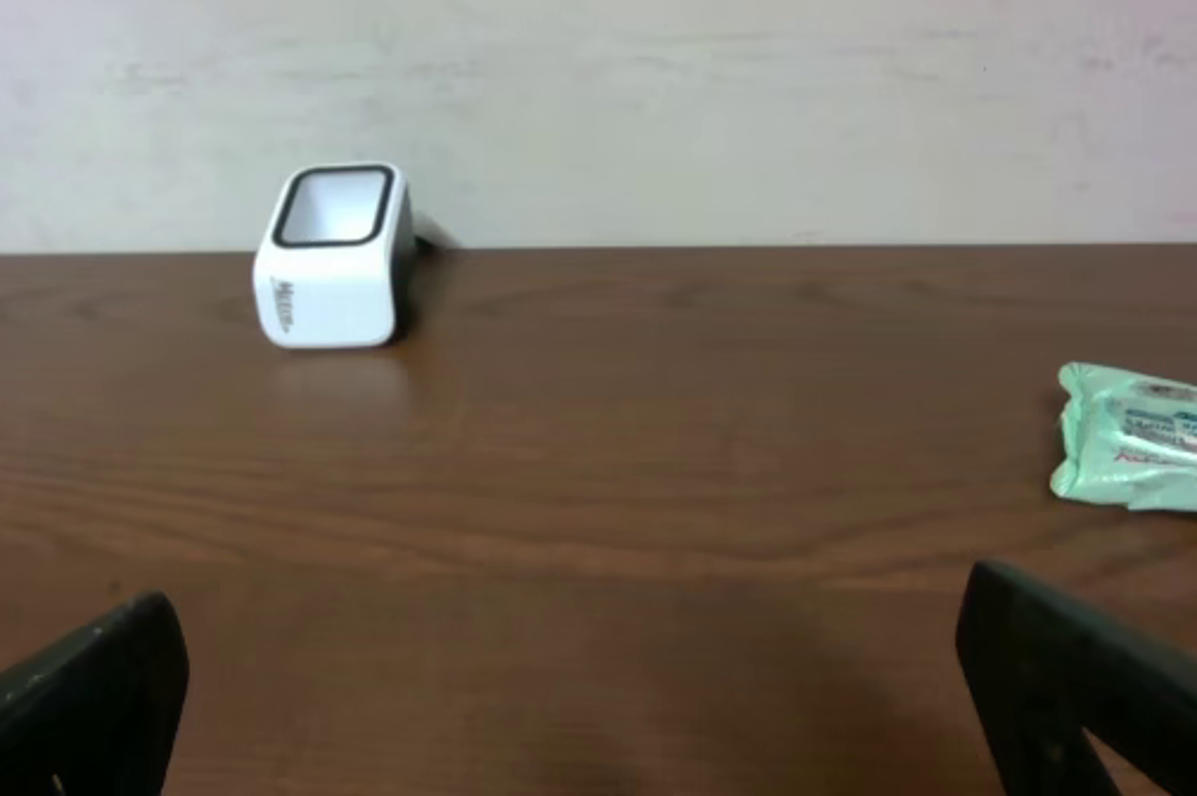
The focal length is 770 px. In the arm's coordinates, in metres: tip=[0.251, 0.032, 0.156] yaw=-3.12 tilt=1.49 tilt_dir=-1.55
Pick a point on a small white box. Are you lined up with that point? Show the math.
Small white box: at (335, 254)
Going straight down, the gripper lands: below the image
Error right in the image ~ -0.138 m
Error up in the image ~ 0.370 m
Image right, in the arm's axes = (cos(yaw), sin(yaw)) = (cos(-3.12), sin(-3.12)) = (-1.000, -0.022)
Image up, in the arm's axes = (-sin(yaw), cos(yaw)) = (0.022, -1.000)
Move = error right * image right + error up * image up = -0.138 * (-1.000, -0.022) + 0.370 * (0.022, -1.000) = (0.146, -0.367) m
Target = tip + move = (0.251, 0.032) + (0.146, -0.367) = (0.397, -0.335) m
Distance to move = sqrt(0.146**2 + (-0.367)**2) = 0.395 m
Lined up (within 0.02 m)? 0.395 >= 0.02, so no
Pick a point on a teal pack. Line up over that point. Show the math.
Teal pack: at (1183, 448)
Going straight down, the gripper lands: below the image
Error right in the image ~ 0.259 m
Error up in the image ~ 0.199 m
Image right, in the arm's axes = (cos(yaw), sin(yaw)) = (cos(-3.12), sin(-3.12)) = (-1.000, -0.022)
Image up, in the arm's axes = (-sin(yaw), cos(yaw)) = (0.022, -1.000)
Move = error right * image right + error up * image up = 0.259 * (-1.000, -0.022) + 0.199 * (0.022, -1.000) = (-0.255, -0.205) m
Target = tip + move = (0.251, 0.032) + (-0.255, -0.205) = (-0.004, -0.173) m
Distance to move = sqrt((-0.255)**2 + (-0.205)**2) = 0.327 m
Lined up to begin with (within 0.02 m)? 0.327 >= 0.02, so no
